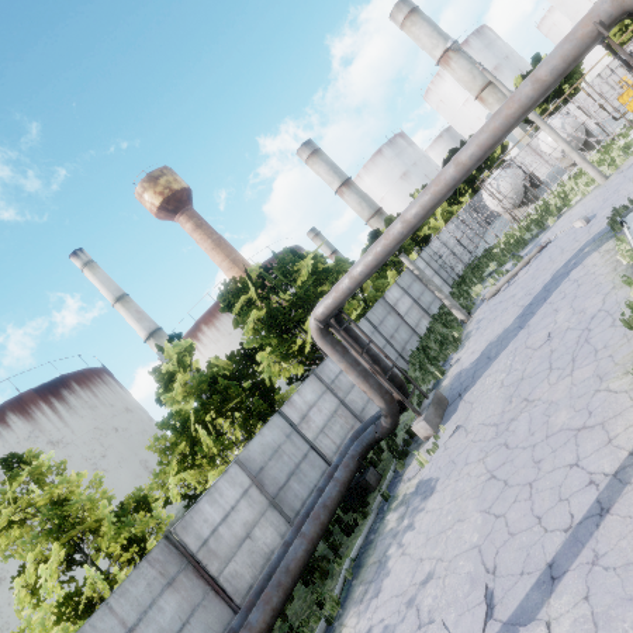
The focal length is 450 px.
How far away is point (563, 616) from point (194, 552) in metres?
10.5

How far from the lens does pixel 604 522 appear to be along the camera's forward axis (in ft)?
20.6

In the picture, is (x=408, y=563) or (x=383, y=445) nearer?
(x=408, y=563)

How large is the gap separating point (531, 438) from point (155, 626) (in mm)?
10254

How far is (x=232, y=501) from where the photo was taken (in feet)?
49.4

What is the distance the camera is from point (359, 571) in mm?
11413

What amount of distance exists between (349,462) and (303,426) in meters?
4.03

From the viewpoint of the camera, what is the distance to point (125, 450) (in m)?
78.7

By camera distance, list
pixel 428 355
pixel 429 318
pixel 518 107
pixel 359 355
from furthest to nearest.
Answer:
1. pixel 429 318
2. pixel 428 355
3. pixel 359 355
4. pixel 518 107

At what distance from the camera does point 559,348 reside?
11.4 meters

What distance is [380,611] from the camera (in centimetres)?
938

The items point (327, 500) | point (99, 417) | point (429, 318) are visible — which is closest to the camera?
point (327, 500)

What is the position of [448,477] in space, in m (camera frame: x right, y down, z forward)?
(3.23, 3.84, 11.21)

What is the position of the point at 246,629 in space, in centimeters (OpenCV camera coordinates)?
(-143, 664, 1070)

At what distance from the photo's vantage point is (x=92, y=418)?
78477 millimetres

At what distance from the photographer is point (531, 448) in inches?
359

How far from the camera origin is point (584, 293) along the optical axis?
12712 mm

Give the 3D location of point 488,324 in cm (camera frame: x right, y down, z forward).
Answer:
(729, 27, 1859)

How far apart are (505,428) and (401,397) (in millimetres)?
4187

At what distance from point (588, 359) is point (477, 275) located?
64.3 ft

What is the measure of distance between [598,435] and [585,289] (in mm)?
6738

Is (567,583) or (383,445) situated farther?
(383,445)

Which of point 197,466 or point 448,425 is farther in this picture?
point 197,466
